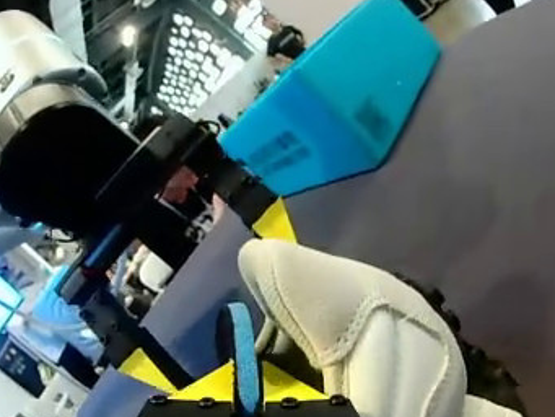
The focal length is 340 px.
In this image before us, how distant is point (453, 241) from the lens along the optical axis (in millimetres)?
206

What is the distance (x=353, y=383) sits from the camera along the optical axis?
0.084 meters

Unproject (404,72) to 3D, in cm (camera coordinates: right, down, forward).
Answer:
(17.3, -18.6, 41.7)

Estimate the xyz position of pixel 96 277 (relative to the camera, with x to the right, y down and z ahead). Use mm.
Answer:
(-105, 39, 177)

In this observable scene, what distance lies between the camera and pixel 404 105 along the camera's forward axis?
0.405 m

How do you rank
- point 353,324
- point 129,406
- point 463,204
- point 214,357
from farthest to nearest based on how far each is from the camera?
1. point 129,406
2. point 214,357
3. point 463,204
4. point 353,324

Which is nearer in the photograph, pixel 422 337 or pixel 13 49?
pixel 422 337

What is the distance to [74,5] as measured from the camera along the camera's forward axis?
4549 millimetres

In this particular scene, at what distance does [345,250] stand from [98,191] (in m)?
0.216

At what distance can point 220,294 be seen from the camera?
0.480m

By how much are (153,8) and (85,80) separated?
8.149 metres

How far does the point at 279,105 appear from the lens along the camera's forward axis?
38.4cm

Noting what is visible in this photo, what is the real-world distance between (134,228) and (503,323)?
20.2 cm

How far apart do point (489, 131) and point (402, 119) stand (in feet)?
0.513

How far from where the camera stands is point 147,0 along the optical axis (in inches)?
240.28

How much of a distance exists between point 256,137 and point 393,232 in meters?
0.262

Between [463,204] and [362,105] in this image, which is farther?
[362,105]

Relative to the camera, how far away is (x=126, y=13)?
20.301 ft

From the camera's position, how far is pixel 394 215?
284mm

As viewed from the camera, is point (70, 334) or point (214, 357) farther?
point (70, 334)

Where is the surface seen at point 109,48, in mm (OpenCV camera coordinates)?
(-3665, -3719, 6463)

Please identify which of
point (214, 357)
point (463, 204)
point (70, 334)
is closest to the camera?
point (463, 204)

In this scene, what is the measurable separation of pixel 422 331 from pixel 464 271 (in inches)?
4.37
